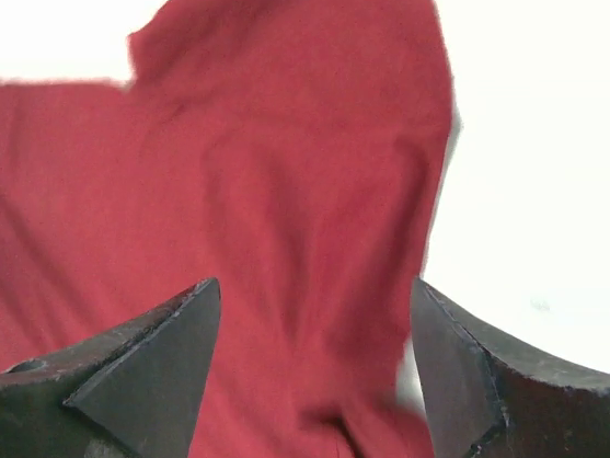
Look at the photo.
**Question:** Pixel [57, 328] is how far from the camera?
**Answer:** About 417 mm

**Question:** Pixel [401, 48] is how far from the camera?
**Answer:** About 226 mm

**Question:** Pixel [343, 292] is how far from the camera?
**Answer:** About 256 mm

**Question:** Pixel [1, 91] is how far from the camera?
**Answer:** About 403 mm

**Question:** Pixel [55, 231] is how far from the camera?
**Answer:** About 396 mm

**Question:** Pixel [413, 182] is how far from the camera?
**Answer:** About 232 mm

